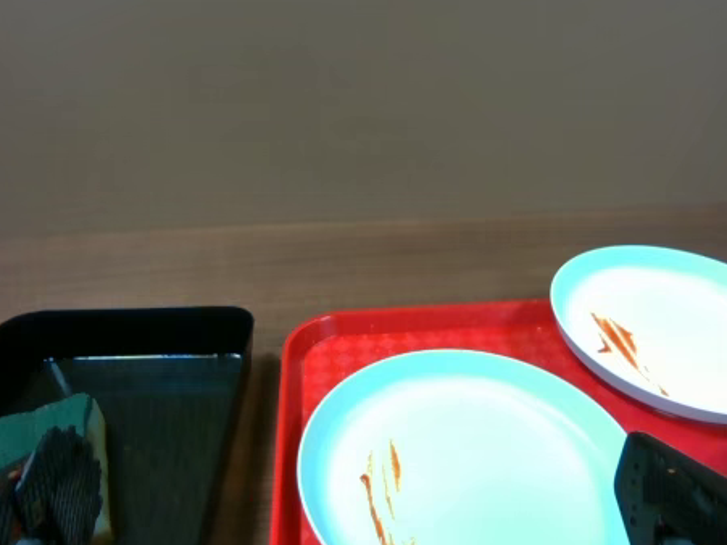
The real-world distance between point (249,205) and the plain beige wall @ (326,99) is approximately 0.149 metres.
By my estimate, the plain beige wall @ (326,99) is 0.555 metres from the camera.
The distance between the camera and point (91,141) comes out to 0.553 metres.
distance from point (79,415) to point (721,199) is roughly 0.733 metres
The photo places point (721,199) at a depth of 0.658 metres.
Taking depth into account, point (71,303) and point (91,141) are 0.189 metres apart.
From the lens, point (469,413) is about 0.337 metres away.
